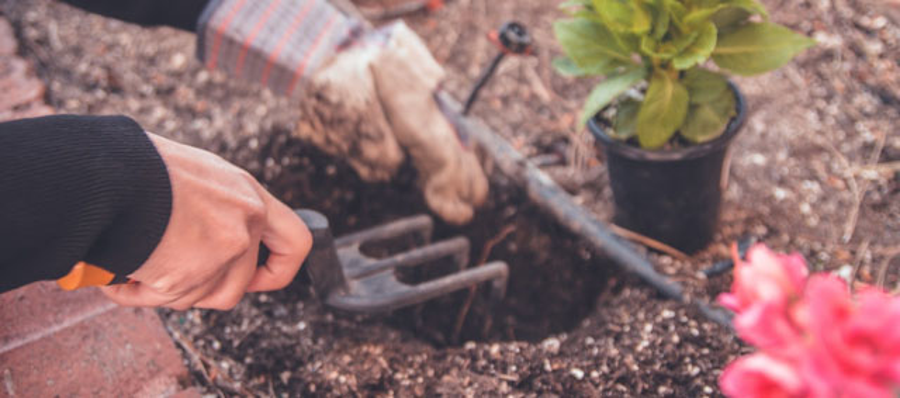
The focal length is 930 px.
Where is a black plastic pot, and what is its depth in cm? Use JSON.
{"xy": [670, 186], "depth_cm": 77.2}
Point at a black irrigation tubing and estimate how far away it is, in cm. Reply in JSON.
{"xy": [573, 211], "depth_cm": 85.7}
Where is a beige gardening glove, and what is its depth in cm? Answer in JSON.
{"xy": [394, 120], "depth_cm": 81.1}
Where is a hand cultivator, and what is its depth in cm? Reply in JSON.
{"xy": [378, 274], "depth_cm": 75.4}
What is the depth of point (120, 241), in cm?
52.9
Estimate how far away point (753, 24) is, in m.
0.699
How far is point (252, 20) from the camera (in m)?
0.785
